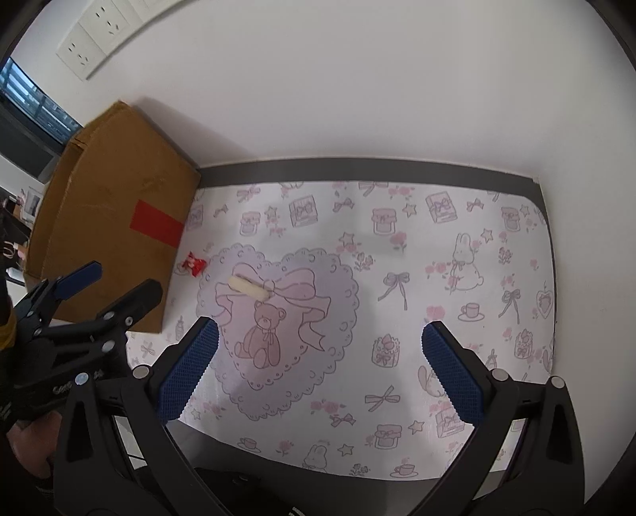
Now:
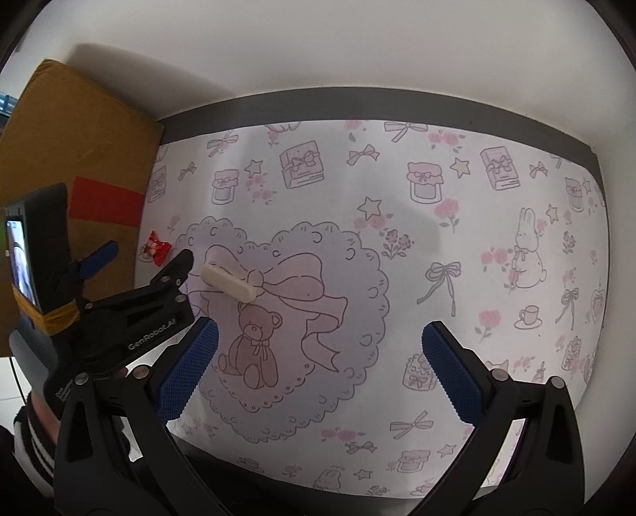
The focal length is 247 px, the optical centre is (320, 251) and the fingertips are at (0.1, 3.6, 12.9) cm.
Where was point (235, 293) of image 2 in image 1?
[254, 295]
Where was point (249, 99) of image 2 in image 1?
[268, 163]
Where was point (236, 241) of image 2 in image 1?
[256, 260]
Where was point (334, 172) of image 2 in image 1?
[324, 216]
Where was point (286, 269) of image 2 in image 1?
[290, 279]
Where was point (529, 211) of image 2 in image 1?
[465, 235]
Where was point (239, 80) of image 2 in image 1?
[261, 147]
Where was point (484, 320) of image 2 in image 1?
[431, 313]
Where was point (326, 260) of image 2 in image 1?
[317, 273]
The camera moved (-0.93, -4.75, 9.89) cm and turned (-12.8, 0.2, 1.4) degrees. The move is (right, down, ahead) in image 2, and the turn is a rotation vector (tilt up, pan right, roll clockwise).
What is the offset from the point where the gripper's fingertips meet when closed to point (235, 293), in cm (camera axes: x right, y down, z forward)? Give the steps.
In image 1: (254, 295)
Lens distortion: small
With the camera's turn undone = (254, 295) rotated by (12.8, -0.2, -1.4) degrees = (254, 241)
Parallax in y = 241 - 293 = -52 px
Pixels from centre = 241 - 251 = -10 px
Depth = (focal length * move down - pixels from centre * move ahead) / parallax = (247 * (-4.75) - (-10) * 9.89) / (-52) = (-1173.25 - (-98.9)) / (-52) = -1074.35 / (-52) = 20.7 cm
Right of the camera ~ -7.5 cm
Down from the camera ~ 3.7 cm
From the fingertips = (right, down, depth) - fingertips = (-7.5, 3.7, 20.7) - (0.1, 3.6, 12.9) = (-7.6, 0.1, 7.8) cm
If I closed now, would that point be between the fingertips? no
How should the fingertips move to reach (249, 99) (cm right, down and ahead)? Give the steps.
In image 1: (268, 163)
Lens distortion: too large to triangulate
Depth by eye ~ 22.5 cm
Right of the camera ~ -7.8 cm
Down from the camera ~ -16.7 cm
From the fingertips = (right, down, depth) - fingertips = (-7.8, -16.7, 22.5) - (0.1, 3.6, 12.9) = (-7.9, -20.3, 9.6) cm
If I closed now, would that point be between the fingertips? no
